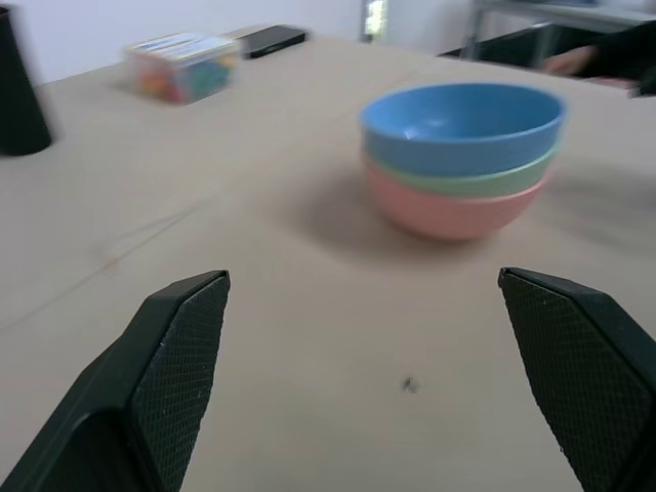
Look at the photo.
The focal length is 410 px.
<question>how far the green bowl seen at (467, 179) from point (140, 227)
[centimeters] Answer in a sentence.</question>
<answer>distance from the green bowl seen at (467, 179) to point (140, 227) is roughly 25cm</answer>
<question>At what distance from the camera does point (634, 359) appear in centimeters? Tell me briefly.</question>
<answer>Judging by eye, point (634, 359) is 6cm from the camera.</answer>
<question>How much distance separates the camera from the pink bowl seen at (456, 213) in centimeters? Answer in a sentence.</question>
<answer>The distance between the camera and the pink bowl seen at (456, 213) comes out to 27cm.</answer>
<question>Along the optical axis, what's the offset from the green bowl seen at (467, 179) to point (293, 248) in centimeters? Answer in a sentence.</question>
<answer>Relative to the green bowl seen at (467, 179), point (293, 248) is further back by 6cm.</answer>
